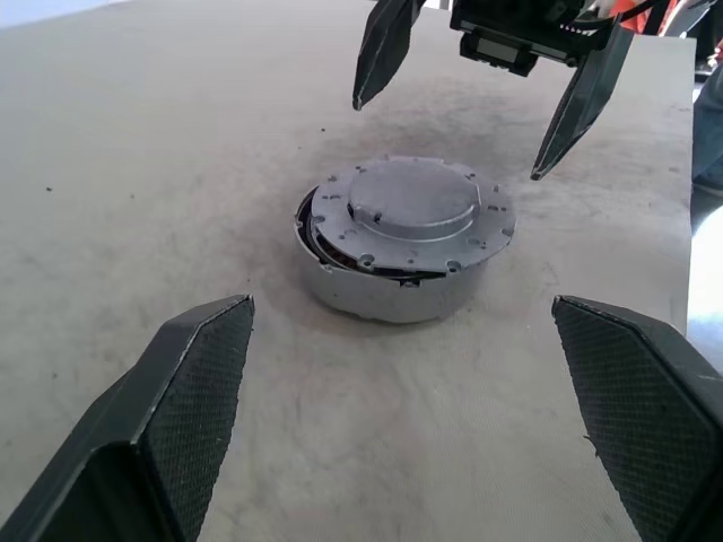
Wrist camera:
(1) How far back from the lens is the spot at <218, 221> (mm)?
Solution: about 241mm
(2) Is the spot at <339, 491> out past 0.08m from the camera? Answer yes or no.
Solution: yes
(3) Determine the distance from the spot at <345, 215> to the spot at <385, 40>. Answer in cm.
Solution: about 8.0cm
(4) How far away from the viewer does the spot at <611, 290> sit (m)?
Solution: about 0.205m
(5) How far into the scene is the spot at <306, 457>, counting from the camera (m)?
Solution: about 0.146m
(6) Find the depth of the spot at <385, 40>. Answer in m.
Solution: about 0.193m
